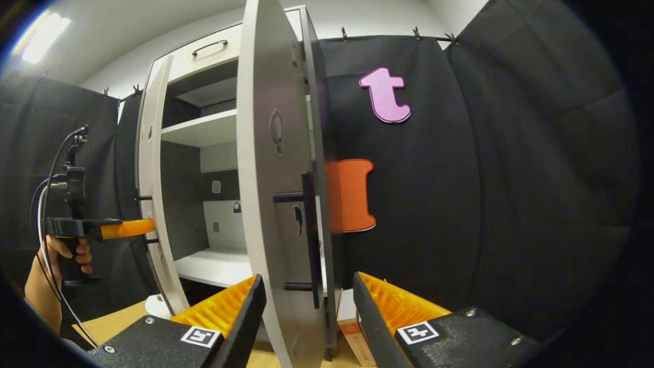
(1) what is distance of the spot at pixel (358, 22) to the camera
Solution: 1.151 meters
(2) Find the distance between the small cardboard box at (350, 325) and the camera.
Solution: 0.414 meters
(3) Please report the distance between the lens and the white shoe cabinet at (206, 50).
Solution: 0.476 meters
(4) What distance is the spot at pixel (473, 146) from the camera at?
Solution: 0.843 meters
